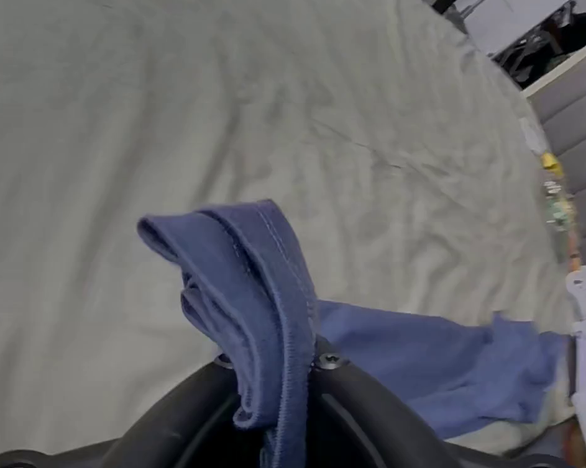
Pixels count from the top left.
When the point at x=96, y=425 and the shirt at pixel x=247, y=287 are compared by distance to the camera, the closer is the shirt at pixel x=247, y=287.
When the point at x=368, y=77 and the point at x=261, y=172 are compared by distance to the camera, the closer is the point at x=261, y=172.
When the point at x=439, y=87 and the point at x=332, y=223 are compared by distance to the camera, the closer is the point at x=332, y=223.
